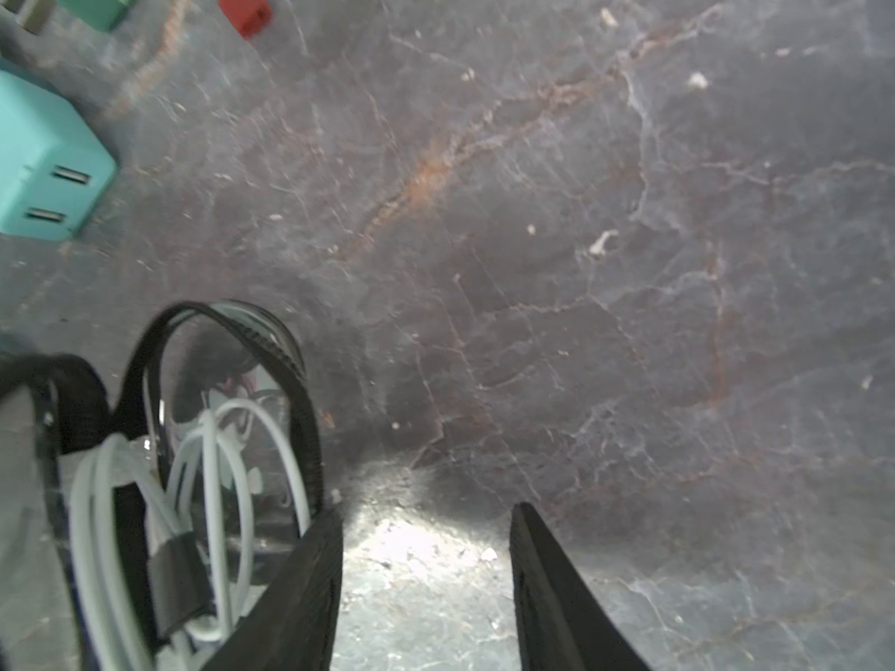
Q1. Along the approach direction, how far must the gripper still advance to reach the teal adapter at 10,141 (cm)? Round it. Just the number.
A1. 7

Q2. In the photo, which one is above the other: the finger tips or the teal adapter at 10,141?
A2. the teal adapter at 10,141

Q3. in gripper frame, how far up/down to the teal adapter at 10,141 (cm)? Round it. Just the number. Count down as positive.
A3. -8

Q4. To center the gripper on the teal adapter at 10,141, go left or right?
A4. left

